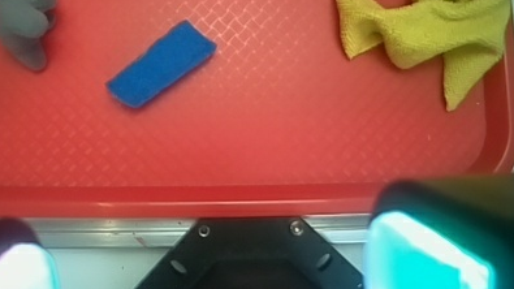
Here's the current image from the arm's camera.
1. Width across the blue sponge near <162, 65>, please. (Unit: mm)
30 mm
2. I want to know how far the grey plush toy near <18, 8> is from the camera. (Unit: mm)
266 mm
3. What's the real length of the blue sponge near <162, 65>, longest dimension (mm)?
71 mm
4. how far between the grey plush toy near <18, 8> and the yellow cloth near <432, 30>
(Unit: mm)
271 mm
